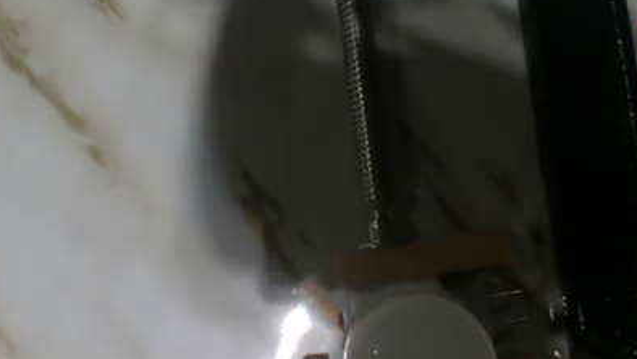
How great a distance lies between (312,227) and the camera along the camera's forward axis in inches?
13.32

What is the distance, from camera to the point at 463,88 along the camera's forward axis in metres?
0.341

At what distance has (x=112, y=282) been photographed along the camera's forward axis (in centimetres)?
33.8

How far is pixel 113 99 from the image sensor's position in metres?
0.344

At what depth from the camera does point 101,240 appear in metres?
0.339

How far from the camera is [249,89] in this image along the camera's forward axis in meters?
0.343

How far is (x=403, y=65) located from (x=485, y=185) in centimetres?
6.8

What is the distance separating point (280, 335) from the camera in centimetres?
33.5

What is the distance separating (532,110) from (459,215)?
0.059m

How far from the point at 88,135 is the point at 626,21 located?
251 mm

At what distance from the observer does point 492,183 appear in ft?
1.108

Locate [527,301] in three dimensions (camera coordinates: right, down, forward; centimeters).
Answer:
(9.6, 5.6, 33.2)

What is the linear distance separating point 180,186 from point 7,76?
0.315 ft

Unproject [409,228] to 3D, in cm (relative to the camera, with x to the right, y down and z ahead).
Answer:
(4.2, 2.3, 33.6)

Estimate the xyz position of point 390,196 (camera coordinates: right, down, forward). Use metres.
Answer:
(0.033, 0.008, 0.334)

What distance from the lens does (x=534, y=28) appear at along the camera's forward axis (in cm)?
33.5

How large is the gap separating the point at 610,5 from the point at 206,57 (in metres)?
0.185
